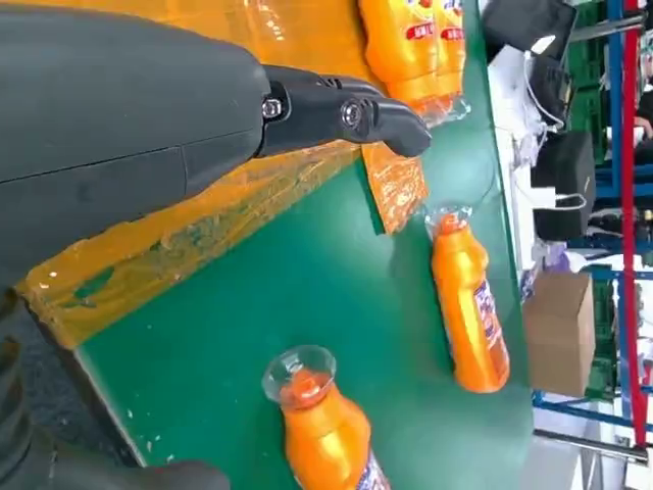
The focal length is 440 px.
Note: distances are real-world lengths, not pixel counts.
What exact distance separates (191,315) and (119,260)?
0.069 m

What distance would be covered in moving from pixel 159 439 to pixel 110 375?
0.062 metres

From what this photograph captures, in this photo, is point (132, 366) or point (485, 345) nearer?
point (132, 366)

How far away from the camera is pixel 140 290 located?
285 millimetres

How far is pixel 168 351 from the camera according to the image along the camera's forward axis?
302mm

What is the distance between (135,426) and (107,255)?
0.372ft

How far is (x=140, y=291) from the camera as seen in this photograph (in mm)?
285

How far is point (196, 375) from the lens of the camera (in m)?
0.320

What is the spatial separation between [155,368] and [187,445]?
6.7 cm

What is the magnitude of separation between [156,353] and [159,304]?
0.033 m

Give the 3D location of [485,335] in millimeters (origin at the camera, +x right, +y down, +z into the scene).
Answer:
(220, 126, 610)

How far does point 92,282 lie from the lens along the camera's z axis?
0.852 feet

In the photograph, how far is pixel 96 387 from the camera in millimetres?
262

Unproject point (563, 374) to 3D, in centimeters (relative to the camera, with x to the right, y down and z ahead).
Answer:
(52.8, 28.8, 97.6)

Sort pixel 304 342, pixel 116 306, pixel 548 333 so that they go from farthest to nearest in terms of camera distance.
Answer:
pixel 548 333 → pixel 304 342 → pixel 116 306

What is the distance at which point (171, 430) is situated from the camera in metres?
0.303

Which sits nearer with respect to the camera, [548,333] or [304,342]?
[304,342]

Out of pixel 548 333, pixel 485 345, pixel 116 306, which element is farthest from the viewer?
pixel 548 333

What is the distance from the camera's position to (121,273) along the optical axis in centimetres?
27.4

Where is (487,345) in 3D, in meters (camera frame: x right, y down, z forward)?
(0.224, 0.141, 0.613)

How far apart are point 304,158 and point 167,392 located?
0.230 m

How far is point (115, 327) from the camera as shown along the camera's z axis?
0.892ft
